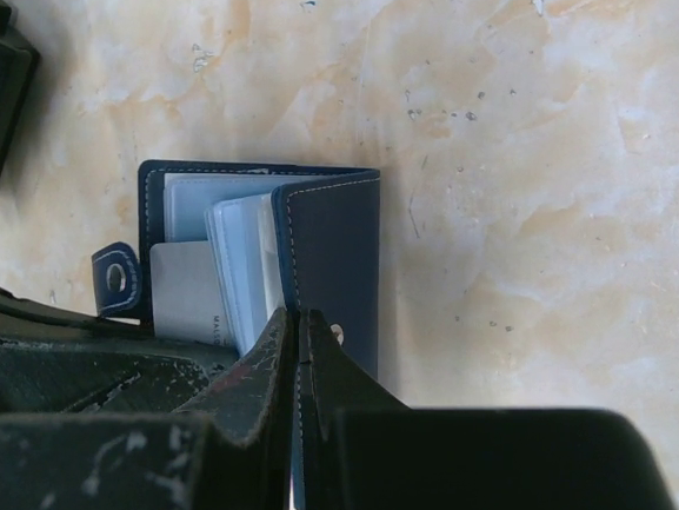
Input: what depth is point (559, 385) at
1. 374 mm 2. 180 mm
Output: 2.
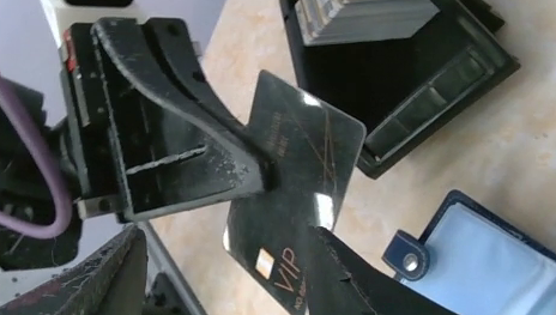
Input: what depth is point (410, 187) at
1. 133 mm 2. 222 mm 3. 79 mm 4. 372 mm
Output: 4.
